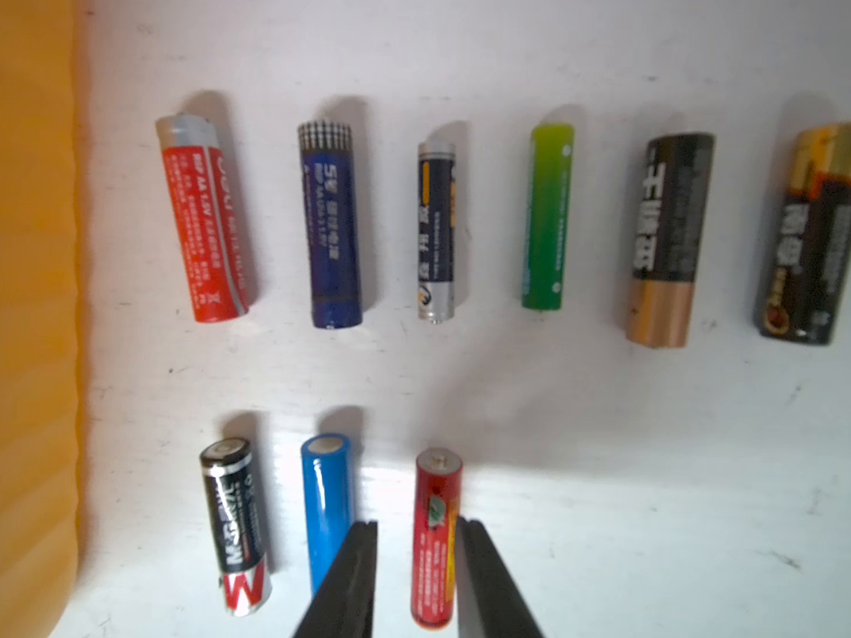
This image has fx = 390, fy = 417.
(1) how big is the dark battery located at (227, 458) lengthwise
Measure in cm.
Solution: Roughly 4.9 centimetres at its longest.
